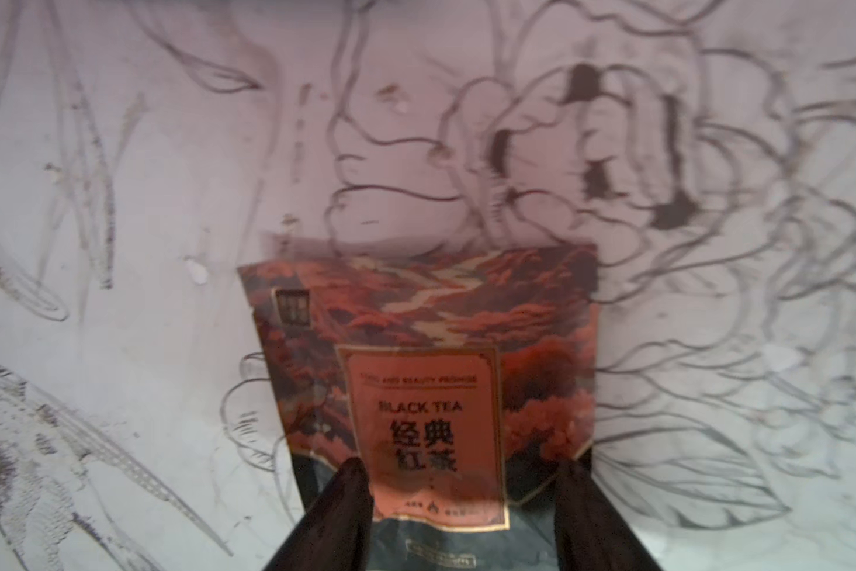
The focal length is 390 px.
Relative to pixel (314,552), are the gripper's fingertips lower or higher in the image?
In the image, the gripper's fingertips appear higher than pixel (314,552).
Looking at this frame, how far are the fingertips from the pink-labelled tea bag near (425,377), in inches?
Around 1.2 in to the pink-labelled tea bag near (425,377).
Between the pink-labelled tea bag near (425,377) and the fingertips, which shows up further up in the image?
The pink-labelled tea bag near (425,377) is further up in the image.
